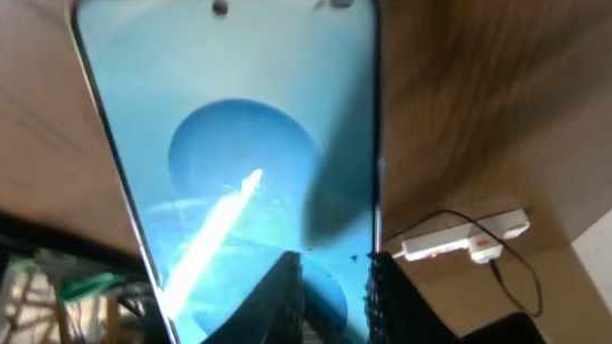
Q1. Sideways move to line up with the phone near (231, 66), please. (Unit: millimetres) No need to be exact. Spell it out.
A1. Left by twenty-three millimetres.

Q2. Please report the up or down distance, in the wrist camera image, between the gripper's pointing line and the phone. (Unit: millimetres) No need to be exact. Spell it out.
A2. Up by fifty-two millimetres.

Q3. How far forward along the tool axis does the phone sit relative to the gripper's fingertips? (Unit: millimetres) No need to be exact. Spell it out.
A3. Thirteen millimetres.

